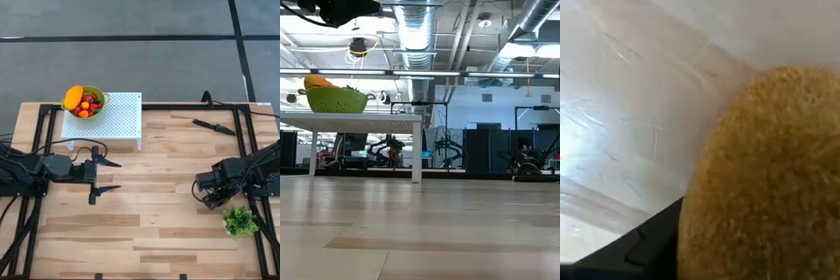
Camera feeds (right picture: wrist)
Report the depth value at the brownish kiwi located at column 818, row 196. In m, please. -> 0.052 meters
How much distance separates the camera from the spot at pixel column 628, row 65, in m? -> 0.074 meters
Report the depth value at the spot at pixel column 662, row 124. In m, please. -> 0.082 meters
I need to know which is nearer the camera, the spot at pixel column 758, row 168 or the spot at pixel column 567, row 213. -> the spot at pixel column 758, row 168
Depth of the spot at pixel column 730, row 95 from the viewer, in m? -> 0.076 meters
